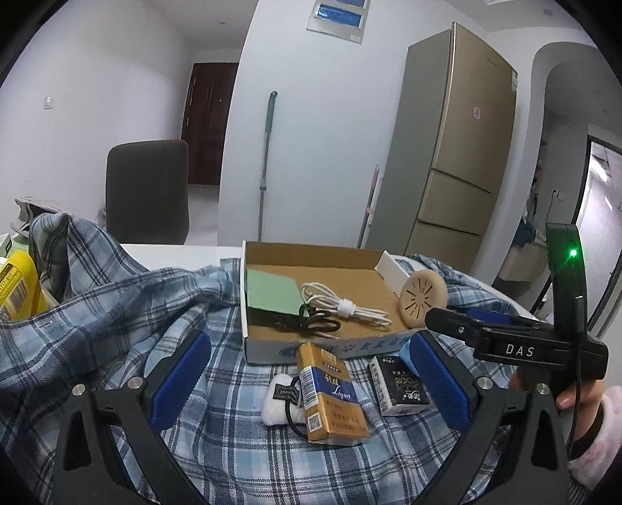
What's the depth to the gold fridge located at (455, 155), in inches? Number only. 34
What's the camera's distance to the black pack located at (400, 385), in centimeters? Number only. 19
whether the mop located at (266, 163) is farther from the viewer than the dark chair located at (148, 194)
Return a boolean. true
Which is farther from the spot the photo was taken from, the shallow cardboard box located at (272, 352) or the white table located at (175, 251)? white table
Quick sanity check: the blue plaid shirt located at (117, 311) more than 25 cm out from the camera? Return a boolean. false
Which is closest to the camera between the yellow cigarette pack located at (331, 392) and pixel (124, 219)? yellow cigarette pack located at (331, 392)
